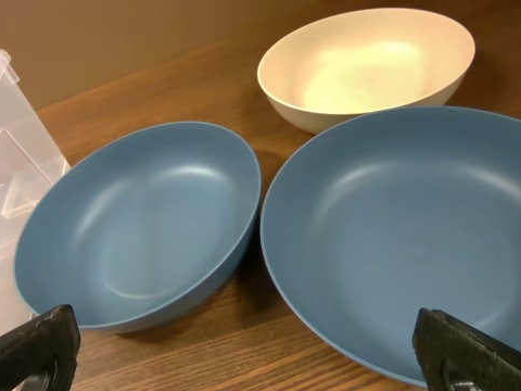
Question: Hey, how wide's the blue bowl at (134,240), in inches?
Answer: 7.5 inches.

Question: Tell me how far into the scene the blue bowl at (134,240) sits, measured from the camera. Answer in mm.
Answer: 311 millimetres.

